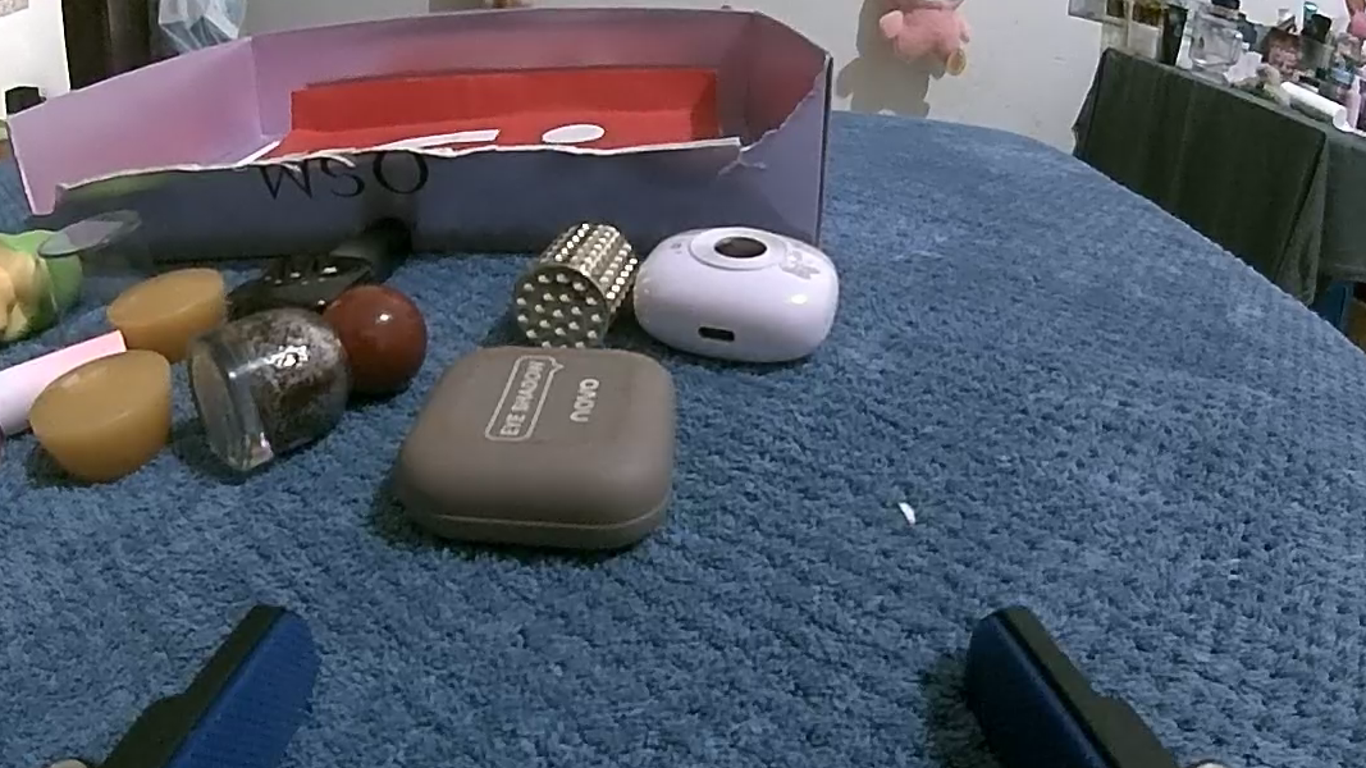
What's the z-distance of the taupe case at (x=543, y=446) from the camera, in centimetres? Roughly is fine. Depth: 13 centimetres.
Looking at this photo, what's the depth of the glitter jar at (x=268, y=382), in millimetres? About 146 millimetres.
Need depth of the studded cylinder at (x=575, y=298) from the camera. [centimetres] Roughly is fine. 19 centimetres or so.
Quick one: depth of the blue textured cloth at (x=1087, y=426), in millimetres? Maybe 167 millimetres.
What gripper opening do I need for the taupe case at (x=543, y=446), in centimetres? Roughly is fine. 5 centimetres
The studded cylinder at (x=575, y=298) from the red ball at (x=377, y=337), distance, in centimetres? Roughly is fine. That's roughly 5 centimetres.
